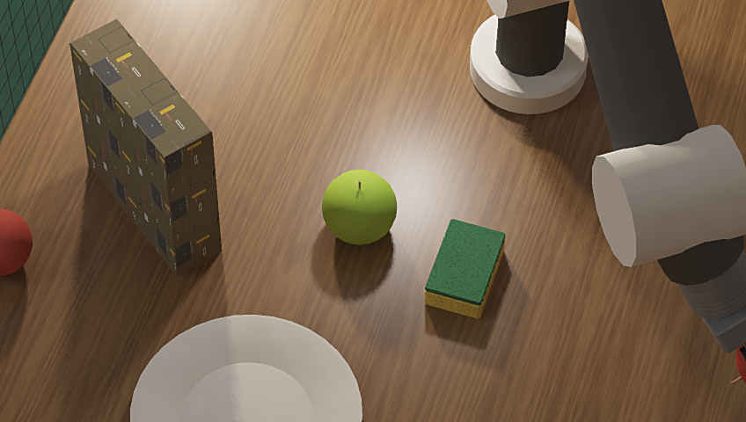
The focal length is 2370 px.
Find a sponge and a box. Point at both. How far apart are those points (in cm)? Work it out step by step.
Sponge: at (464, 268), depth ≈ 239.6 cm
Box: at (148, 146), depth ≈ 228.4 cm
Difference across the image ≈ 33.2 cm
Depth difference = 239.6 - 228.4 = 11.2 cm
Total distance = sqrt(difference across the image^2 + depth difference^2) = sqrt(33.2^2 + 11.2^2) = 35.0 cm
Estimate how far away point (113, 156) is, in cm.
240.8
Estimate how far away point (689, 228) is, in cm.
194.4
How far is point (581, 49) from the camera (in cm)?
255.6
